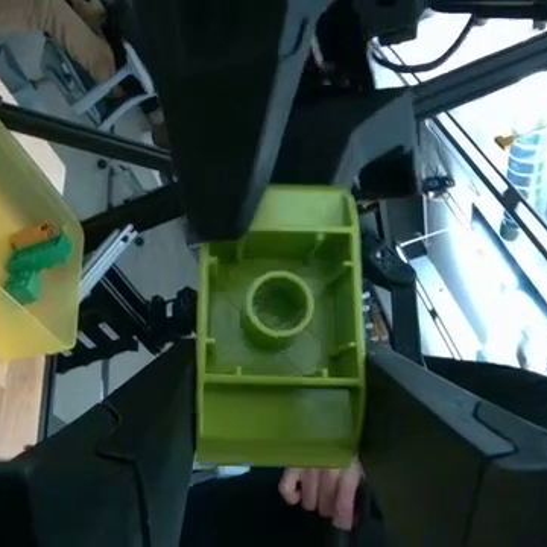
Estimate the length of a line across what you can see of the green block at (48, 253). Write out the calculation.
Physical size ≈ 6.8 cm
Endpoints: (8, 269), (71, 245)
Size in pixels = √((71 - 8)² + (269 - 245)²) = 67 px
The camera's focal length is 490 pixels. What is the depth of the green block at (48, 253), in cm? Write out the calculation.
Distance from the camera = focal length × physical size / size in pixels = 490 × 6.8 / 67 = 49.7 cm
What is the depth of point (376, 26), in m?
0.151
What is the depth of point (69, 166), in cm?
294.8
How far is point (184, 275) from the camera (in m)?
4.473
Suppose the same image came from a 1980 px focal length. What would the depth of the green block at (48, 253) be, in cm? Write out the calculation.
Distance from the camera = focal length × physical size / size in pixels = 1980 × 6.8 / 67 = 201.0 cm
